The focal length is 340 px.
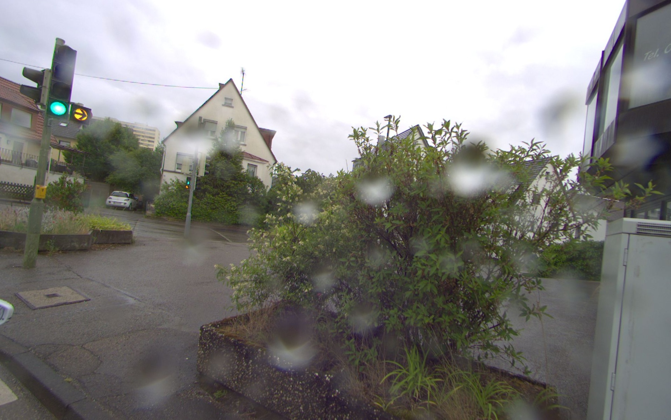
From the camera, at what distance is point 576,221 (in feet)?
6.87

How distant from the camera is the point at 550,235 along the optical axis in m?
2.25

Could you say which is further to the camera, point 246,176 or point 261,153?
point 261,153

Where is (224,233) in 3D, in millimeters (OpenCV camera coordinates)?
(-6434, 794, 19750)

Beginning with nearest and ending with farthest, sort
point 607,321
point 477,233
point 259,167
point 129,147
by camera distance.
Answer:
point 477,233
point 607,321
point 259,167
point 129,147

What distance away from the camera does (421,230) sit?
215 cm

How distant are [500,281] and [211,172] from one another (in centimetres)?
2479

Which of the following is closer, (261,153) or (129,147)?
(261,153)

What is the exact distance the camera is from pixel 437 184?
6.49 ft

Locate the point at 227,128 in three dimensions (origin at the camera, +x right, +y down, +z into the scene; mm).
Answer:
(-8191, -6519, 25727)

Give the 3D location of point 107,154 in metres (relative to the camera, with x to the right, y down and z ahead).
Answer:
(-23.96, -6.46, 35.98)

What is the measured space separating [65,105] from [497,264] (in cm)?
642

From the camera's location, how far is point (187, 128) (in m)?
26.5

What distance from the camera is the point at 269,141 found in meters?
29.0

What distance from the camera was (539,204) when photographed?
2441 mm

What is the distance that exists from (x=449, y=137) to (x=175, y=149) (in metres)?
27.8

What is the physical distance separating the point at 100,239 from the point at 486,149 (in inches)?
341

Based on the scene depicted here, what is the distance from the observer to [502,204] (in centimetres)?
191

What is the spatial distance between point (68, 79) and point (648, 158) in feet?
37.2

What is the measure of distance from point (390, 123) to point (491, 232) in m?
1.01

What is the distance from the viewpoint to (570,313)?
632 centimetres

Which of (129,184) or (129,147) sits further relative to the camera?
(129,147)

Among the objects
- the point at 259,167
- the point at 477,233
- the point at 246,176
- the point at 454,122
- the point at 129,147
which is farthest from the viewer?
the point at 129,147
